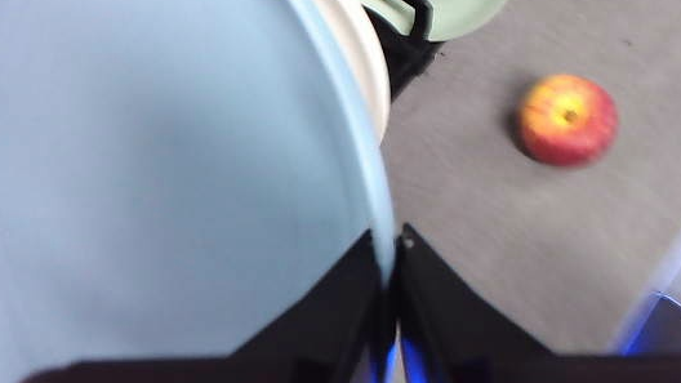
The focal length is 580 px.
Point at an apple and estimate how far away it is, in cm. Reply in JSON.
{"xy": [568, 117], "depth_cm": 44.3}
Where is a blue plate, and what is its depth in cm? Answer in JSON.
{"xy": [178, 166], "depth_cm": 16.9}
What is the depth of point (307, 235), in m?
0.151
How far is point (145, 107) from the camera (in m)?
0.170
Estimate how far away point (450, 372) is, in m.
0.073
